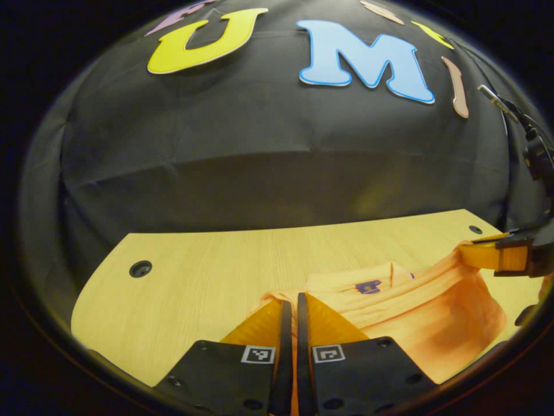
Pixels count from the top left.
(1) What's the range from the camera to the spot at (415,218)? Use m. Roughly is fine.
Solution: 0.43 m
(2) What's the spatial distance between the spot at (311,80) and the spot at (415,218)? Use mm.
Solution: 499 mm
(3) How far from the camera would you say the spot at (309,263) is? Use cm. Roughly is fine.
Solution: 31 cm
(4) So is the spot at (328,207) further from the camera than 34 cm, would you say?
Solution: Yes
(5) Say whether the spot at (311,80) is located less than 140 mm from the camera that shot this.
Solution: No
